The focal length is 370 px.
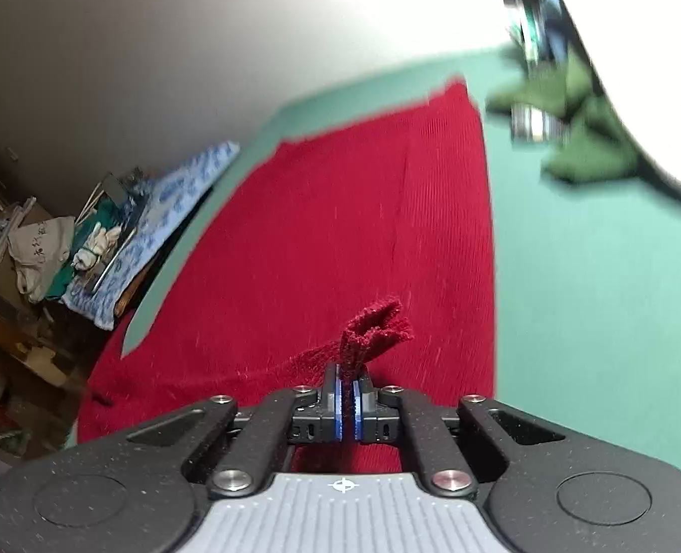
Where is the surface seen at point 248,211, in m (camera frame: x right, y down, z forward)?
(-0.114, -0.081, 0.447)

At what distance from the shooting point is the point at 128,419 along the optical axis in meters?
0.302

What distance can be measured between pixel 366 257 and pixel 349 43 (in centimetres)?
46.5

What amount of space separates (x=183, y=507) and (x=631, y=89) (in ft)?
1.130

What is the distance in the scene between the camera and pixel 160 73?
0.707 meters

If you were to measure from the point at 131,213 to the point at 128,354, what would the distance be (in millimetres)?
598

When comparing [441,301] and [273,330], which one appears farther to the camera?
[273,330]

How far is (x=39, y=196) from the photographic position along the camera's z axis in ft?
4.822

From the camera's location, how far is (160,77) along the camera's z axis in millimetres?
714

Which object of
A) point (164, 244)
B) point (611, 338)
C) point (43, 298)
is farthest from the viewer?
point (43, 298)

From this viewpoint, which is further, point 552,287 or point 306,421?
point 552,287

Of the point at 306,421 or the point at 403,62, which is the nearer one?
the point at 306,421

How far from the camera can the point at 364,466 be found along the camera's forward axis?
0.192 m

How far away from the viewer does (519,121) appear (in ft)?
0.988

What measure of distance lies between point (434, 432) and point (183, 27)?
2.714ft

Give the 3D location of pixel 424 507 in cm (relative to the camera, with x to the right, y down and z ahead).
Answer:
(1.3, 3.7, 5.1)

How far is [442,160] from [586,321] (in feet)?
0.665

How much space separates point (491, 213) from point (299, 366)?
18.3 cm

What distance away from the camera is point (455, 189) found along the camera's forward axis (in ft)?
0.968

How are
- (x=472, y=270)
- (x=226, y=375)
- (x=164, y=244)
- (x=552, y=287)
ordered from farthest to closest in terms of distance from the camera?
1. (x=164, y=244)
2. (x=226, y=375)
3. (x=472, y=270)
4. (x=552, y=287)

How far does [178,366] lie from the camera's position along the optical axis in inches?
12.82

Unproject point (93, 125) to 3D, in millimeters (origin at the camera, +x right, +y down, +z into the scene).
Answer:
(-774, -472, 912)

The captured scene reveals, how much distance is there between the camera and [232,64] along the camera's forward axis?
653 mm
